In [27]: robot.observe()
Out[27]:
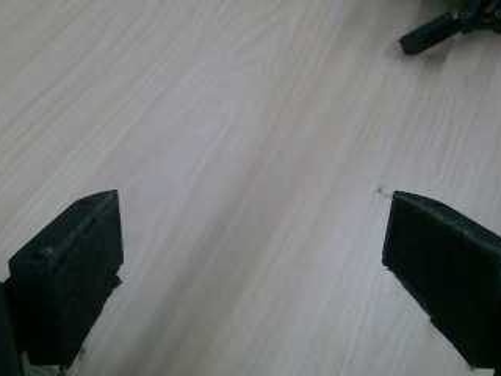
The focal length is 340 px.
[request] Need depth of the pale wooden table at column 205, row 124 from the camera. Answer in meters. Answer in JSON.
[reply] {"value_m": 0.265}
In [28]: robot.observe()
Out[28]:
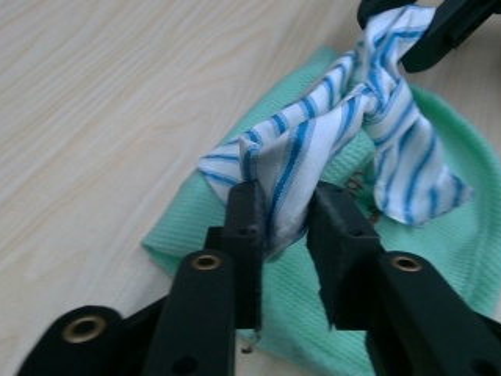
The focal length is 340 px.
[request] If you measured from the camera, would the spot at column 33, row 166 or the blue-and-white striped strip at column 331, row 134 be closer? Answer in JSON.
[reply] {"value": "blue-and-white striped strip at column 331, row 134"}
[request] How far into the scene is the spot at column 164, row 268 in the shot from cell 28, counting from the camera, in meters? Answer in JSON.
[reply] {"value_m": 0.158}
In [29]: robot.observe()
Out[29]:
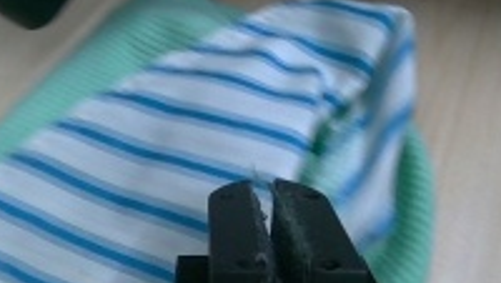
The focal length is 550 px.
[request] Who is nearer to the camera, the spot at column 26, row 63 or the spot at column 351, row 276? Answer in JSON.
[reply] {"value": "spot at column 351, row 276"}
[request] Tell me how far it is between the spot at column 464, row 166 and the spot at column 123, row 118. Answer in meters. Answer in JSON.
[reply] {"value_m": 0.124}
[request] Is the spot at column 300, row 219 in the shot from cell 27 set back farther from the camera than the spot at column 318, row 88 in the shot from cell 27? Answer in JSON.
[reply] {"value": false}
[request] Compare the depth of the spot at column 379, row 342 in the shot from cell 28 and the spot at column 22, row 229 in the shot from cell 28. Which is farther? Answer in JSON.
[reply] {"value": "spot at column 22, row 229 in the shot from cell 28"}
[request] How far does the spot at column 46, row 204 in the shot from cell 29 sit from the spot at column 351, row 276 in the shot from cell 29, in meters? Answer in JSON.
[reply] {"value_m": 0.109}
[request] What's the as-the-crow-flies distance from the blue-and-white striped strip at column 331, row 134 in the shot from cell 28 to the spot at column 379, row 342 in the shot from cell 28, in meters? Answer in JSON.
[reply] {"value_m": 0.051}
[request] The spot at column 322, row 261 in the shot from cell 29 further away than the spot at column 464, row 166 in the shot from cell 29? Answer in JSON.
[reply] {"value": false}
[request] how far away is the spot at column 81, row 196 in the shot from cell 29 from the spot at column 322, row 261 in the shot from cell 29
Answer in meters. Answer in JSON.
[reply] {"value_m": 0.101}
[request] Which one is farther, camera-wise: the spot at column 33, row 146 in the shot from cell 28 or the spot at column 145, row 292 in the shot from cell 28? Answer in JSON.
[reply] {"value": "spot at column 33, row 146 in the shot from cell 28"}
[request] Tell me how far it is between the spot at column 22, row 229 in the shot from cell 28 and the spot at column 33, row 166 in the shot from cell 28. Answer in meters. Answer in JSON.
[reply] {"value_m": 0.037}
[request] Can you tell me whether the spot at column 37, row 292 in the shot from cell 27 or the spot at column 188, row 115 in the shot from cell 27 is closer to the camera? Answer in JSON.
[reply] {"value": "spot at column 37, row 292 in the shot from cell 27"}
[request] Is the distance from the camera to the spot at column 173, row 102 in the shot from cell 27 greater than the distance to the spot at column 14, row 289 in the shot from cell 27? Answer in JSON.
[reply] {"value": true}
